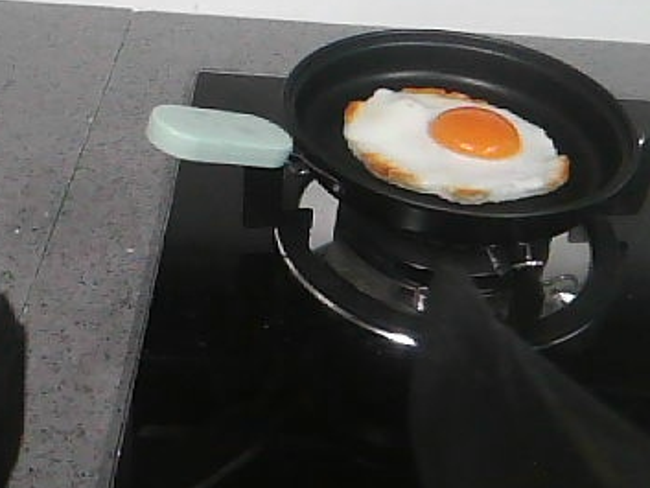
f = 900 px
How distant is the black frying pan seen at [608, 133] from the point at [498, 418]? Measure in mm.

roughly 359 mm

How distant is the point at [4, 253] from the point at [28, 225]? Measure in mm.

roughly 24 mm

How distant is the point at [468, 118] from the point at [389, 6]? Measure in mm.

roughly 284 mm

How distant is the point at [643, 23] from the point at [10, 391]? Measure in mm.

roughly 693 mm

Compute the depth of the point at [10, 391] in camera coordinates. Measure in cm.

roughly 10.9 cm

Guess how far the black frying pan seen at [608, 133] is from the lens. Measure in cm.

roughly 43.6 cm

